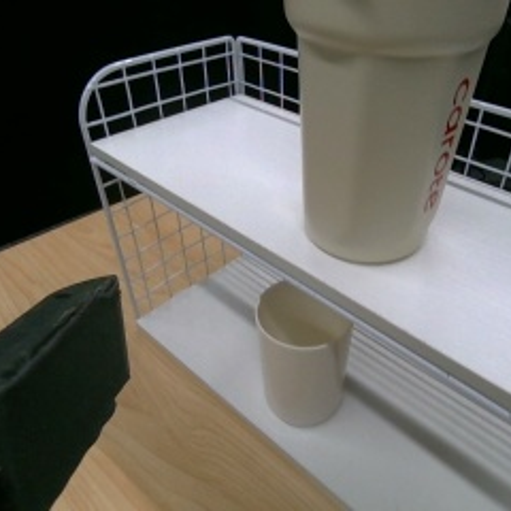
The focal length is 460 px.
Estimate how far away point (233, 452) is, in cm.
36.9
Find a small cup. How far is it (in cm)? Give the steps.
Location: (305, 363)
Edge pixels: (260, 354), (348, 354)
Span in pixels = 348 - 260 = 88 px
Real span ~ 6.1 cm
Depth = focal length * real span / span in pixels = 460 * 6.1 / 88 = 31.9 cm
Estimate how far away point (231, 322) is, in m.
0.457
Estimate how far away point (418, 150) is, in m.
0.196
